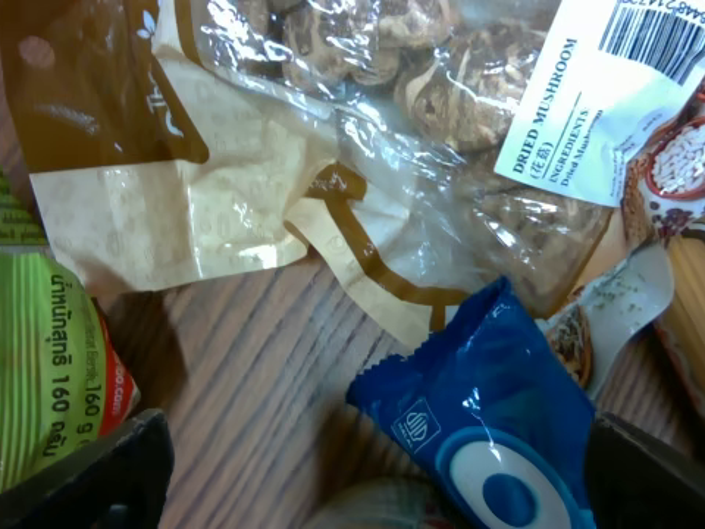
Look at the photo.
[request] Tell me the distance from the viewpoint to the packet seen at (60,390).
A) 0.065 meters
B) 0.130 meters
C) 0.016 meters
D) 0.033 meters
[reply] B
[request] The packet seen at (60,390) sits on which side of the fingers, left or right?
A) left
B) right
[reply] A
